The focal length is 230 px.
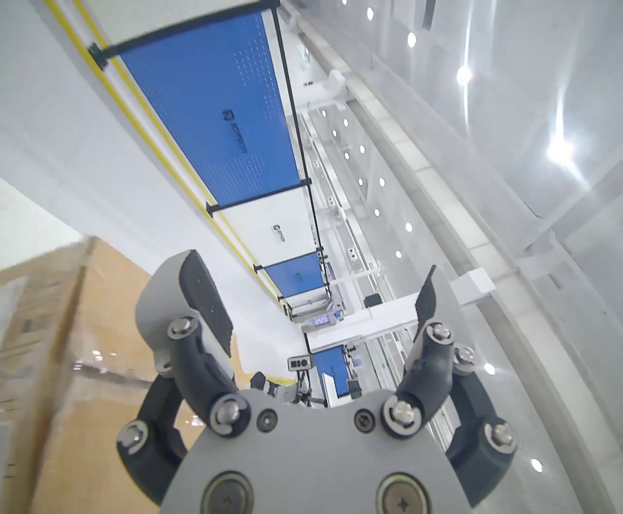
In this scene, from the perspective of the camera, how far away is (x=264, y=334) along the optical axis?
3.360 m

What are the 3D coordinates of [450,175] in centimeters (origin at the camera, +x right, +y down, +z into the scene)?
(334.6, -204.3, 572.1)

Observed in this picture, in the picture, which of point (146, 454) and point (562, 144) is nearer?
point (146, 454)

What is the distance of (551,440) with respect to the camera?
153.34 inches

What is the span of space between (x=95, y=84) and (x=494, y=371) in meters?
7.236

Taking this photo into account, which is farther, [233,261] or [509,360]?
[509,360]

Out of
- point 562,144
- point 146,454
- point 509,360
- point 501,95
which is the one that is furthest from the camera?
point 509,360

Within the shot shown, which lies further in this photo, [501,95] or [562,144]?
[501,95]

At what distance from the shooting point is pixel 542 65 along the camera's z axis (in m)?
3.146

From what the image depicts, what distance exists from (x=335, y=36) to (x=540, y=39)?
6553mm

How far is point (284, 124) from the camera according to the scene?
1950 mm

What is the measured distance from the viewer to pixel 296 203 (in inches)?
107.53

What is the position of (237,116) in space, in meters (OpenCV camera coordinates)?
(-0.639, -1.138, 1.832)

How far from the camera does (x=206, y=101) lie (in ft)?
5.586

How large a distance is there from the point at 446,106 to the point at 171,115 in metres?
5.799

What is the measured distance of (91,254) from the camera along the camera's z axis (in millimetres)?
192

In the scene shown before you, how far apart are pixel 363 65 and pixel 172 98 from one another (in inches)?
296.57

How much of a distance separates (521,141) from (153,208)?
569.0cm

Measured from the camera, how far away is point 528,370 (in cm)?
431.3

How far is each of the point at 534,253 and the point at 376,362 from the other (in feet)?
14.780

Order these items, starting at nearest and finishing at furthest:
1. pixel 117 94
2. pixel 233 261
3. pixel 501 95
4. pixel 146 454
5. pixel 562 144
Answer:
pixel 146 454 → pixel 117 94 → pixel 233 261 → pixel 562 144 → pixel 501 95

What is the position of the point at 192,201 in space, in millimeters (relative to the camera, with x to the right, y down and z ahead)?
(-1185, -531, 2189)

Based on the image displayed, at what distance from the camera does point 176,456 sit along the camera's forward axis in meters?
0.063
